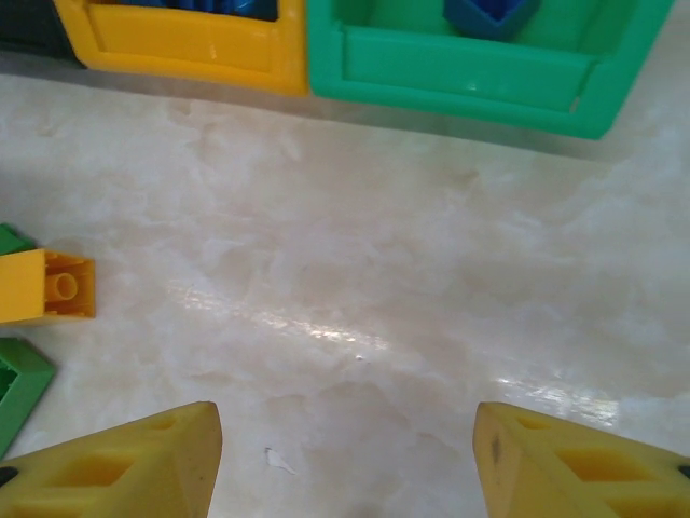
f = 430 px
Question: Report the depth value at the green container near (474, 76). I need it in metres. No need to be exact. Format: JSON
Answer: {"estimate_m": 0.16}

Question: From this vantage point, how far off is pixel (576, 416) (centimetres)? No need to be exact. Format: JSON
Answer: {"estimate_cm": 17}

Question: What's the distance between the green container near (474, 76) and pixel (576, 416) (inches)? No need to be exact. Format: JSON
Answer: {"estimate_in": 6}

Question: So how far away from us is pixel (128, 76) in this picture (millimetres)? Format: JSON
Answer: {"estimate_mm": 240}

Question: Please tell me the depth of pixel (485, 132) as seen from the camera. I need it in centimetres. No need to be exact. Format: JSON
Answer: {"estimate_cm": 20}

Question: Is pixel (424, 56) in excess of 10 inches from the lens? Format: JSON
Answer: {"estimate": false}

